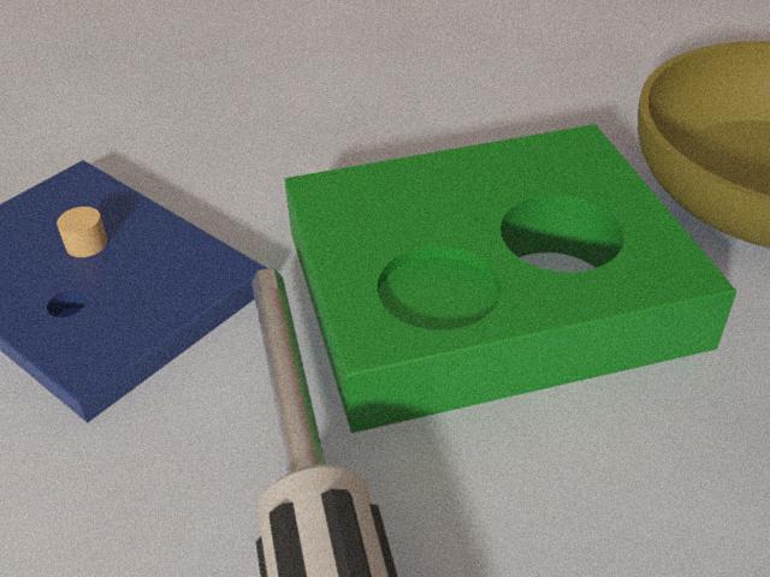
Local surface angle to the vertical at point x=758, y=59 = 6°
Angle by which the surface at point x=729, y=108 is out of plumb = 45°
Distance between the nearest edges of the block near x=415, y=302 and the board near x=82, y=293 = 1.1 cm
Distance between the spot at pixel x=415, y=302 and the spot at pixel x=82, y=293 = 10.3 cm
